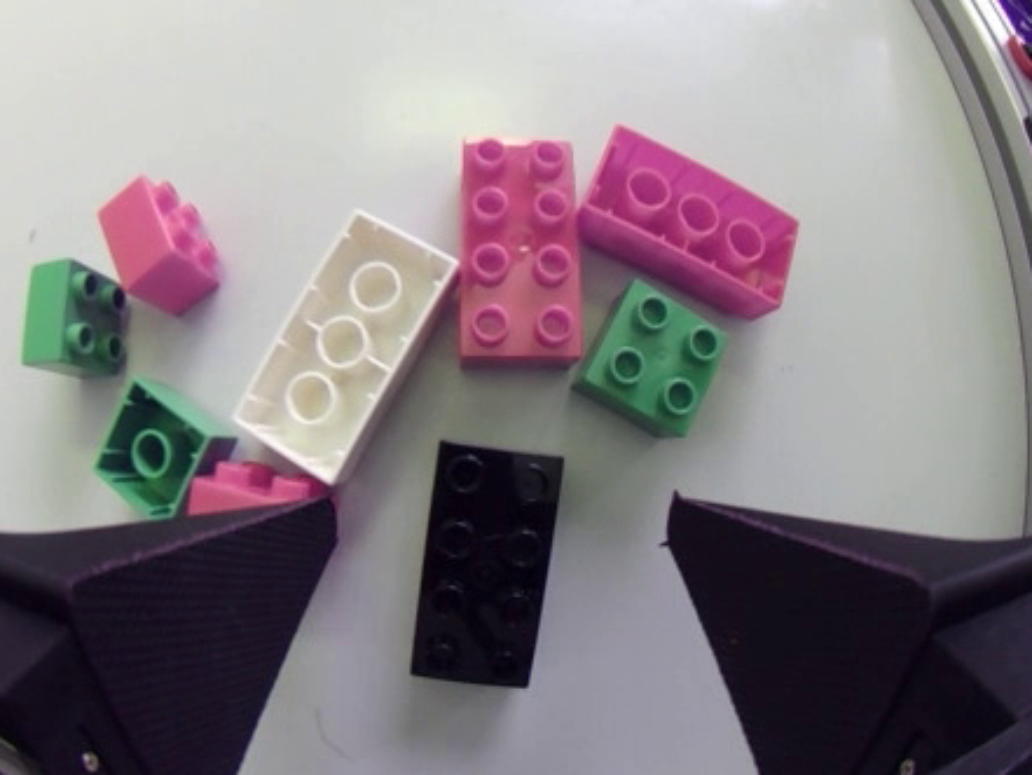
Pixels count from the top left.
Operator: Quick check: width of the black long brick at (485, 565)? A rough figure will do.
Robot: Approximately 3 centimetres.
Operator: Work out how far the black long brick at (485, 565) is from the white long brick at (347, 345). A rough figure will do.
Robot: I'd say 6 centimetres.
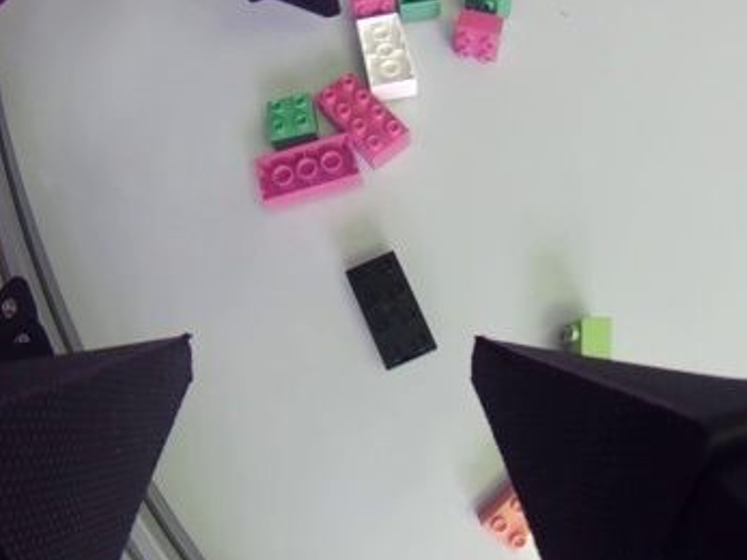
Operator: Quick check: width of the black brick at (392, 309)? A rough figure will do.
Robot: Approximately 3 centimetres.
Operator: Work out how far the black brick at (392, 309) is from the lime brick at (590, 332). A rough figure will do.
Robot: I'd say 11 centimetres.
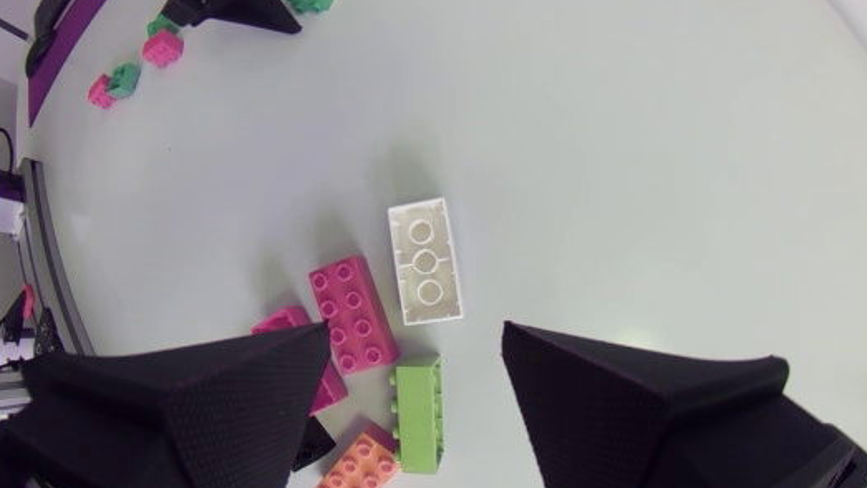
Operator: Quick check: width of the white brick? A rough figure will do.
Robot: Approximately 3 centimetres.
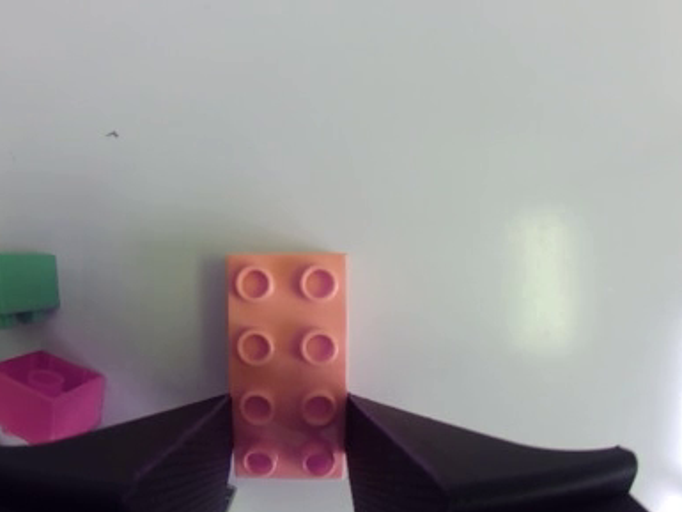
Operator: Quick check: width of the large orange brick? A rough figure will do.
Robot: Approximately 3 centimetres.
